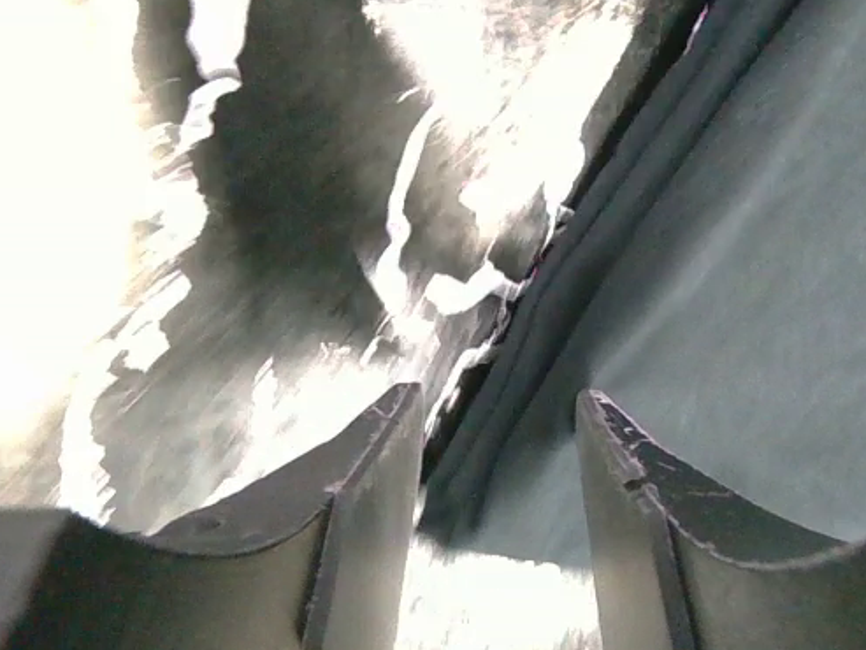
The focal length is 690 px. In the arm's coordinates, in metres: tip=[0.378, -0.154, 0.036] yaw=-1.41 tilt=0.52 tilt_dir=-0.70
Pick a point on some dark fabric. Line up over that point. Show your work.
Dark fabric: at (826, 317)
Where the gripper would land: (464, 352)
Error right in the image ≈ 0.104 m
Error up in the image ≈ -0.006 m (measured parallel to the ground, though from here the point appears above the landing spot)
Image right, in the arm's axes = (cos(yaw), sin(yaw)) = (cos(-1.41), sin(-1.41)) = (0.160, -0.987)
Image up, in the arm's axes = (-sin(yaw), cos(yaw)) = (0.987, 0.160)
Move = error right × image right + error up × image up = 0.104 × (0.160, -0.987) + (-0.006) × (0.987, 0.160) = (0.011, -0.104) m
Target = tip + move = (0.378, -0.154) + (0.011, -0.104) = (0.389, -0.258) m
Distance to move = √(0.011² + (-0.104)²) = 0.105 m
Already lined up (within 0.02 m)? 0.105 ≥ 0.02, so no
